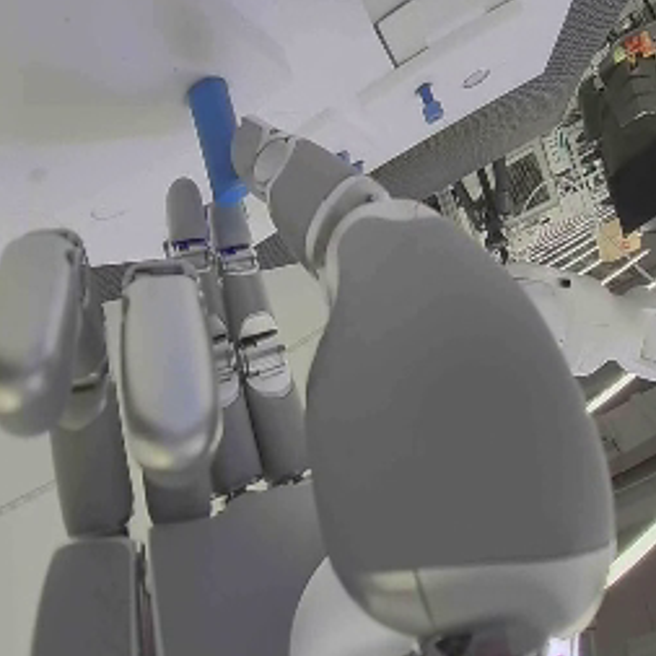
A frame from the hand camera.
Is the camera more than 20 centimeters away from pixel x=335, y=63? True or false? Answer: false
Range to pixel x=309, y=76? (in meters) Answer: Estimated at 0.151 meters.
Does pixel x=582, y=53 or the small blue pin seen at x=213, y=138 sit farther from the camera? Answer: It would be pixel x=582, y=53.
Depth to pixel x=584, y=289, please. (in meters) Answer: The camera is 0.370 meters from pixel x=584, y=289.
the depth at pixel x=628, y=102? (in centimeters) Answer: That's 114.0 centimeters.
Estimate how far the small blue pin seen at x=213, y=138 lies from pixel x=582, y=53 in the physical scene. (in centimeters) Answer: 37.3 centimeters or so.
